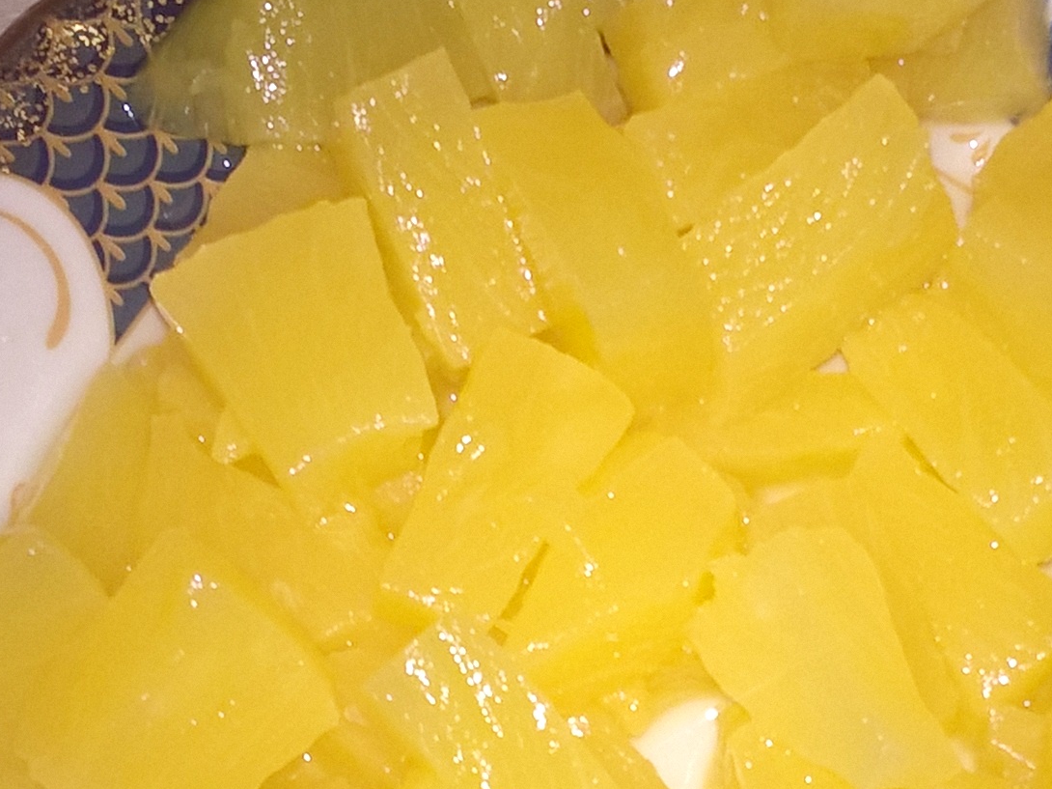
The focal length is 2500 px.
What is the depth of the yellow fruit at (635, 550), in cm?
26.3
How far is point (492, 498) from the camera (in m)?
0.26
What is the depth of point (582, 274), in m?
0.26
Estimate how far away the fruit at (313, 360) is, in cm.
26.9
